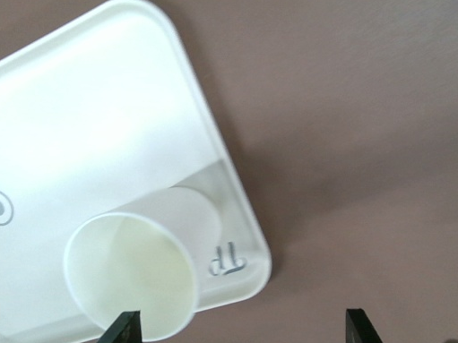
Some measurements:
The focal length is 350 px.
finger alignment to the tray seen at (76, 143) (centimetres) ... 12.7 to the left, then 8.2 up
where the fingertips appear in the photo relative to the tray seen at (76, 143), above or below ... below
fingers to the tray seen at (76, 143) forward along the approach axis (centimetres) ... 9.9
